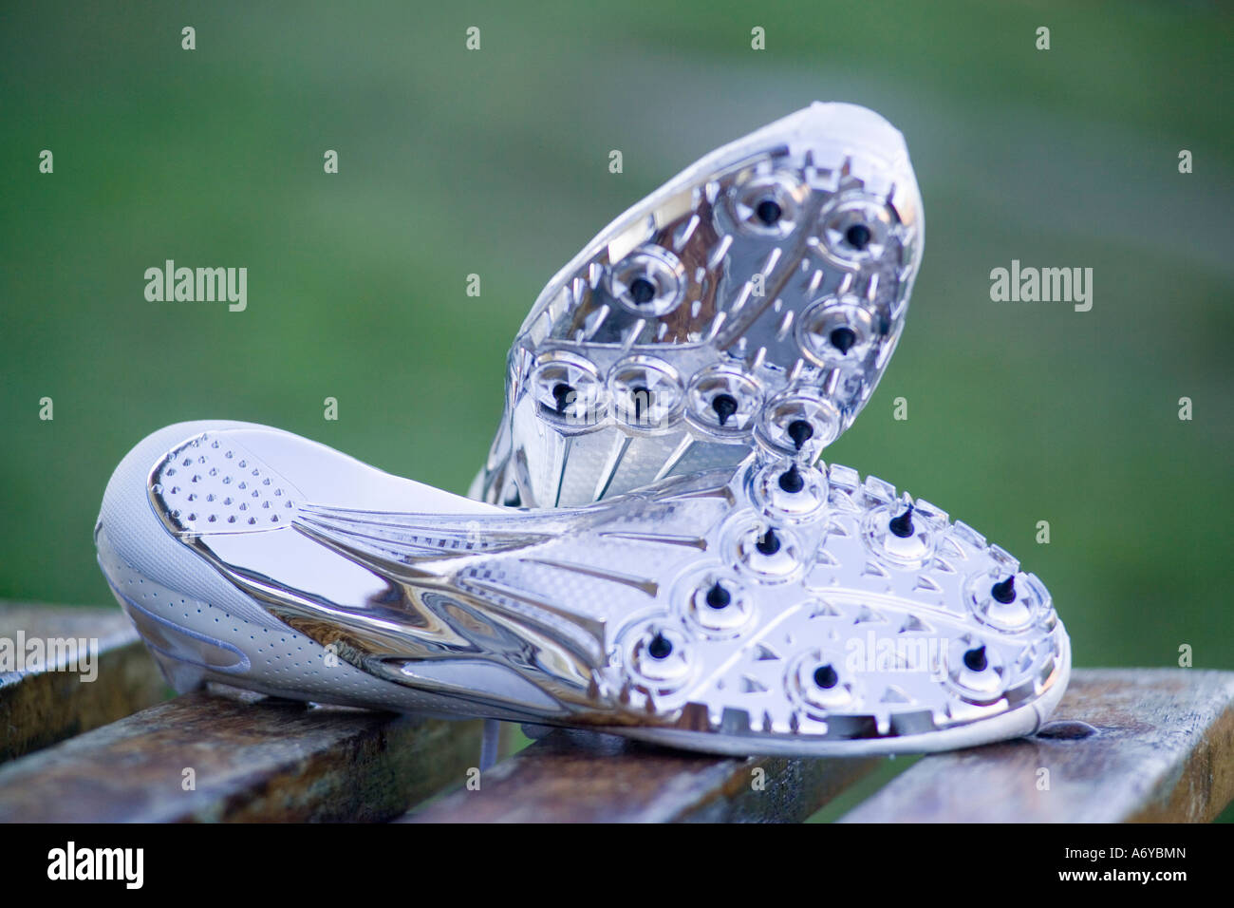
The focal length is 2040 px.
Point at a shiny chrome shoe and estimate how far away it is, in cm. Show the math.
Location: (584, 600)
Endpoints: (102, 549), (1065, 652)
Apparent size = sqrt((1065 - 102)^2 + (652 - 549)^2) = 968 px
Actual size ≈ 27.0 cm
Distance from the camera = focal length * actual size / apparent size = 2040 * 27.0 / 968 = 56.9 cm
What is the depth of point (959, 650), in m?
0.552
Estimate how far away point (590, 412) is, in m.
0.576
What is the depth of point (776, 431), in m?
0.575
